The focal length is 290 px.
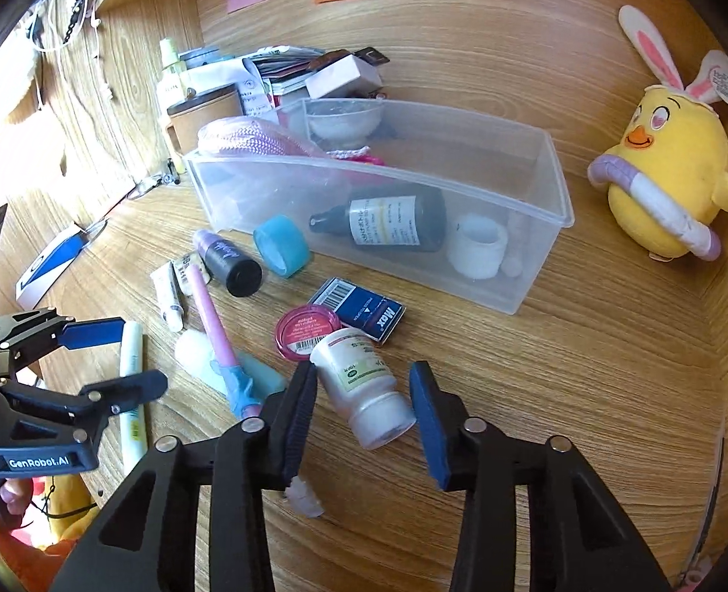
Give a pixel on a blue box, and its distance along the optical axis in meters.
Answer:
(362, 309), 0.160 meters

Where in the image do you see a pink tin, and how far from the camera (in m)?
(306, 332), 0.148 m

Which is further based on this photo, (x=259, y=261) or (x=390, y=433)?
(x=259, y=261)

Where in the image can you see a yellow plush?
(665,172)

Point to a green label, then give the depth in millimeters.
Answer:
(362, 385), 108 millimeters

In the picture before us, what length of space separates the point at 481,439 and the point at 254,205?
0.636ft

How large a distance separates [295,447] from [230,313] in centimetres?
12.3

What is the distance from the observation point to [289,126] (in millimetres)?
269

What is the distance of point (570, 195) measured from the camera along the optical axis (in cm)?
25.0

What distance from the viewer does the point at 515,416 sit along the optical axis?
0.393ft

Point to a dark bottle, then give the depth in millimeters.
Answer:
[395, 219], 148 millimeters

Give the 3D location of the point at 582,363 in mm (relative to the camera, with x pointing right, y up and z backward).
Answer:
(126, -38, -132)

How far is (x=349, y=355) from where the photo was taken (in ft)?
0.382

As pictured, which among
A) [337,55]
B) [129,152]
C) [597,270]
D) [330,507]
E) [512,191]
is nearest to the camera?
[330,507]

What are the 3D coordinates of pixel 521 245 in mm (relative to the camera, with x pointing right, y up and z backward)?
(73, 24, -122)

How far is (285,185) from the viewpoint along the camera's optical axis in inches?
6.40

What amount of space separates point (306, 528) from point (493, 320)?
0.144 meters

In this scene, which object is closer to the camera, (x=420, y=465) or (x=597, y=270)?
(x=420, y=465)

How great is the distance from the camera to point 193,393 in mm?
137

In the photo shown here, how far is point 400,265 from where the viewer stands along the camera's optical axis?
0.568 feet

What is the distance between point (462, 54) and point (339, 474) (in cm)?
41.0

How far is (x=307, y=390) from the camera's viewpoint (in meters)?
0.099
